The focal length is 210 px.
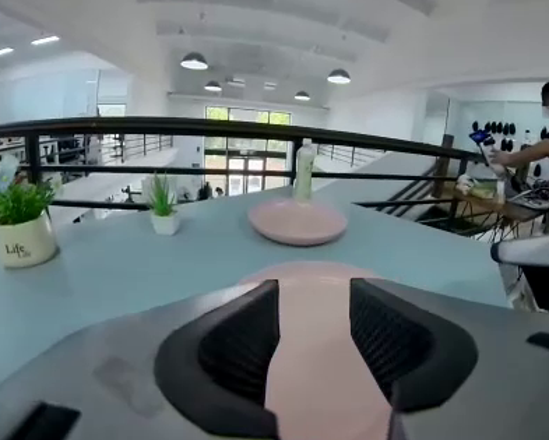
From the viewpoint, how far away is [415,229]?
0.55 m

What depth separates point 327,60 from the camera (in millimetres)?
4807

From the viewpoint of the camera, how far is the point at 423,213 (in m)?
3.00

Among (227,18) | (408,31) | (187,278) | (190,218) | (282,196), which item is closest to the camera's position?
(187,278)

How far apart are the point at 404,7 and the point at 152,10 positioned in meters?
5.22

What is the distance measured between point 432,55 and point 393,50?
4.060ft

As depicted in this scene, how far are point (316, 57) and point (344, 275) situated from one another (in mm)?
6411

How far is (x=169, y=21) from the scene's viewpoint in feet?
11.06

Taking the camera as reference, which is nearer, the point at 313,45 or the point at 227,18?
the point at 227,18

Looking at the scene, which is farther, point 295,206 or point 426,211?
point 426,211

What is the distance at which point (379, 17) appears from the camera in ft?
8.95

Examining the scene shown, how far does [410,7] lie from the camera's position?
2.18 m

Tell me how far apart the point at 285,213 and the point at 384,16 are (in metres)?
4.97

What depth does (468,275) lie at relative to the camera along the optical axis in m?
0.33

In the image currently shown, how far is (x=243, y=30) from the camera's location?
3774 millimetres

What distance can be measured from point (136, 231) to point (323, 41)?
5.80 meters

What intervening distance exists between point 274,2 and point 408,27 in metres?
2.92

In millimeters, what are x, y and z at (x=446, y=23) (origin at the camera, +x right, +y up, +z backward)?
(2908, 3344, -1900)

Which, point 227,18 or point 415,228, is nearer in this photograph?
point 415,228

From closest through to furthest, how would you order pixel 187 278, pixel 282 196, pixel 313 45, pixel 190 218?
pixel 187 278
pixel 190 218
pixel 282 196
pixel 313 45

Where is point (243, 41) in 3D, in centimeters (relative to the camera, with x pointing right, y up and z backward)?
(-91.6, 422.6, -401.7)

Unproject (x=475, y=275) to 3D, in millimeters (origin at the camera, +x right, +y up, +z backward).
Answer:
(410, -141, -330)

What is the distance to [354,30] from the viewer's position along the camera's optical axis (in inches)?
129.05
